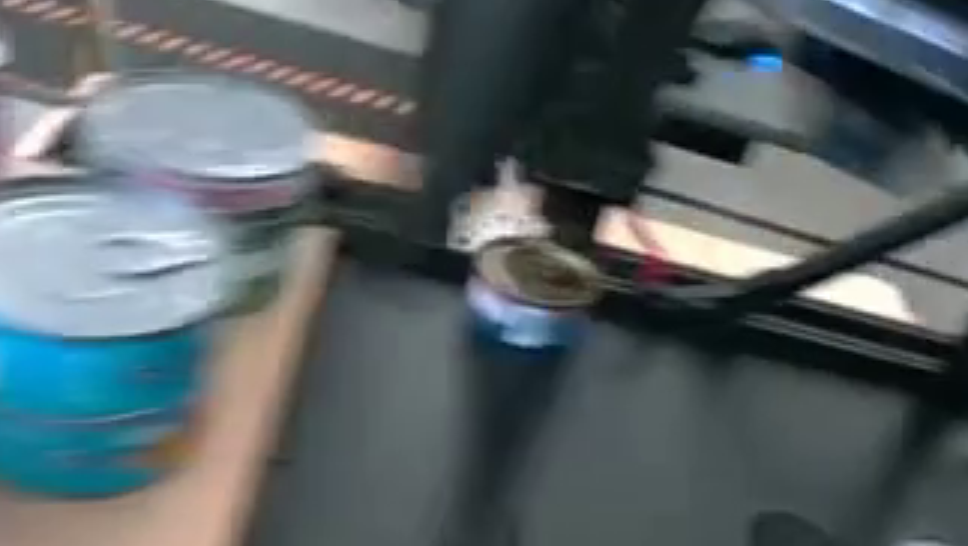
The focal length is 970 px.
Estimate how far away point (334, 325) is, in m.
0.655
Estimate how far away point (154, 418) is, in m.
0.292
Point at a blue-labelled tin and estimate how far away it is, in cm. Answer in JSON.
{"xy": [73, 283], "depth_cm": 27.9}
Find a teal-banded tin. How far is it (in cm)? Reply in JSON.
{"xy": [199, 133], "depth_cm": 36.7}
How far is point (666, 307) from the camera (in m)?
0.777
